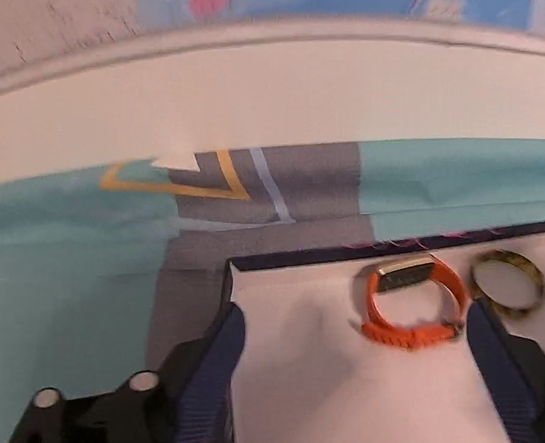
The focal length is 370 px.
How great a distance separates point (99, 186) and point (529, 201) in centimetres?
43.1

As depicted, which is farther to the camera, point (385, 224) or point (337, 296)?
point (385, 224)

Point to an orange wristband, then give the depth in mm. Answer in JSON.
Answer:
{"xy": [415, 305], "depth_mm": 230}

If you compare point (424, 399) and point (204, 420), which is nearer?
point (204, 420)

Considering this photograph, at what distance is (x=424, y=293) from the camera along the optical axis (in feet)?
0.774

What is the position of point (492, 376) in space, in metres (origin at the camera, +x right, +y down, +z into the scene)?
(0.056, 0.043, 0.080)

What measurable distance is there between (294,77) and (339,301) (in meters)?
0.180

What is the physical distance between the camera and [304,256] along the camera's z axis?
9.68 inches

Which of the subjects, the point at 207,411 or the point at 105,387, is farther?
the point at 105,387

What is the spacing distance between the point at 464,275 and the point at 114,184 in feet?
1.007

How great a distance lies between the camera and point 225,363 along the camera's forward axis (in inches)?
3.96

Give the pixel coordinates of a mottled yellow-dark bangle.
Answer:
[510,293]

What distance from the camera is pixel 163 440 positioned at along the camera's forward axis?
0.219 feet

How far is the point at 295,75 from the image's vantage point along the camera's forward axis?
0.946ft

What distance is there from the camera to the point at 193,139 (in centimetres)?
32.4

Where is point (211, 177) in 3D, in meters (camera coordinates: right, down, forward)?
(-0.054, -0.038, 0.322)

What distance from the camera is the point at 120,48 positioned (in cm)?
27.1

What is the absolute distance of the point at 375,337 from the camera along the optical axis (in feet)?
0.686

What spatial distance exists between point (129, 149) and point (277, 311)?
20.7 centimetres
